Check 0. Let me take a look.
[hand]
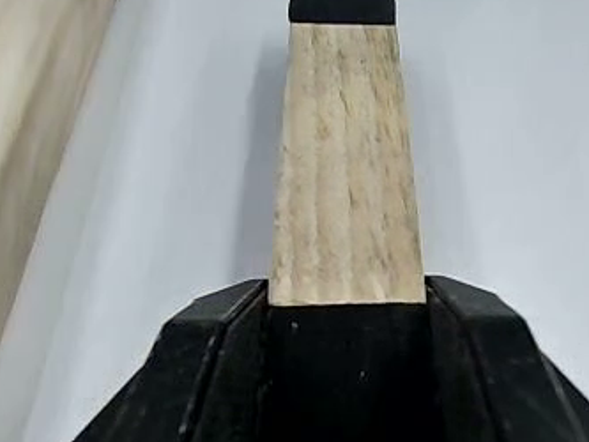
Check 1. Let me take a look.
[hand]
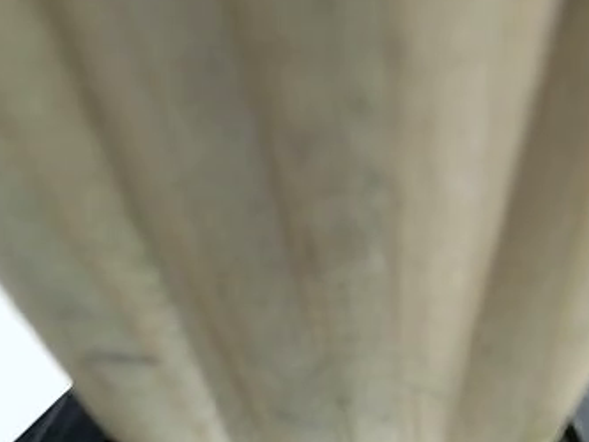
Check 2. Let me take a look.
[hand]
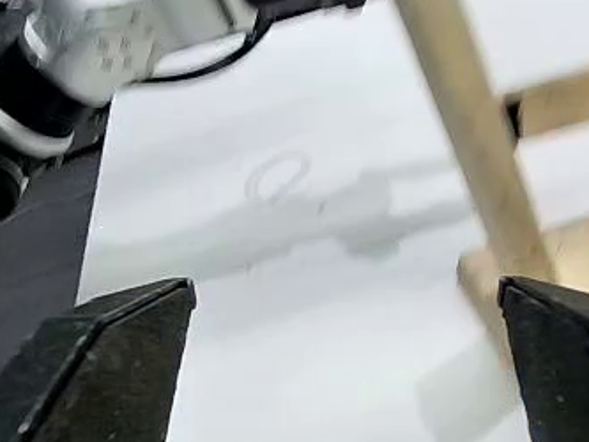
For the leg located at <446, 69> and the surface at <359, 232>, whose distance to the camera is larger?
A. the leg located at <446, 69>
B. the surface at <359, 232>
B
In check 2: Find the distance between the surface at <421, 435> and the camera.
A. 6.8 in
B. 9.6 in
B
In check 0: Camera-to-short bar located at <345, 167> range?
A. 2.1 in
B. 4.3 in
B
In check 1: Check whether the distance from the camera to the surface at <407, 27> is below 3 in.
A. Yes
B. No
A
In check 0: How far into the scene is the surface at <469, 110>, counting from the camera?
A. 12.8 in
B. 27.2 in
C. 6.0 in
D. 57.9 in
C
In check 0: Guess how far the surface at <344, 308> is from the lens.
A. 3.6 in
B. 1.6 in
A
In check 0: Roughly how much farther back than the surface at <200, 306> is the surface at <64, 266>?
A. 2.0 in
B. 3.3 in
A
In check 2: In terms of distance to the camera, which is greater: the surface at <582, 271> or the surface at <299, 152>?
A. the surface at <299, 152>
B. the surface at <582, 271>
A
